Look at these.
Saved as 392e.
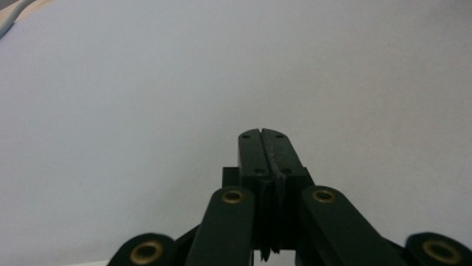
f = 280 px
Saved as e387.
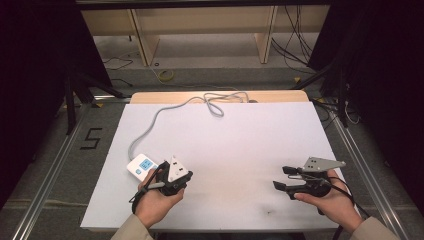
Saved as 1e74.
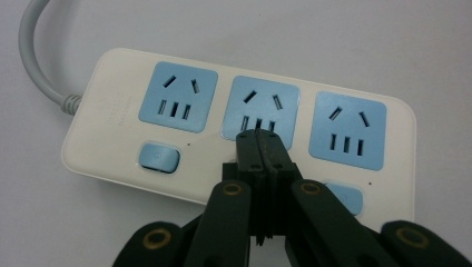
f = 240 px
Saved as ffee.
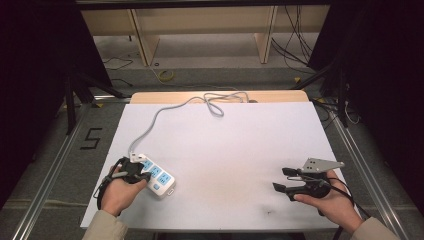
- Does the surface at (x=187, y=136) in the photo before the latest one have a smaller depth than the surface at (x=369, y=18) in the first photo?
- yes
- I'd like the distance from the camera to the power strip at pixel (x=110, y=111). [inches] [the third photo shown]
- 4.8 inches
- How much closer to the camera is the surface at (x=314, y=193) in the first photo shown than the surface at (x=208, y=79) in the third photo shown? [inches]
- 2.1 inches
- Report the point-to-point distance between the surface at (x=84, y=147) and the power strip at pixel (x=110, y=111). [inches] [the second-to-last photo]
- 0.8 inches
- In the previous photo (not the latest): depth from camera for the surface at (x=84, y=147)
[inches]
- 4.6 inches
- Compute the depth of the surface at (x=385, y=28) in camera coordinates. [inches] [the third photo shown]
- 6.5 inches
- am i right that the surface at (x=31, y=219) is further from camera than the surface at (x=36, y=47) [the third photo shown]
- no
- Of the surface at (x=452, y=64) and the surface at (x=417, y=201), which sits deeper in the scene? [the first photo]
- the surface at (x=452, y=64)
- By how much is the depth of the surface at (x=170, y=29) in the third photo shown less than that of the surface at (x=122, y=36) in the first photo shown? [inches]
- 4.8 inches
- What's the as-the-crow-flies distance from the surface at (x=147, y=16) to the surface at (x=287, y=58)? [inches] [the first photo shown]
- 6.6 inches
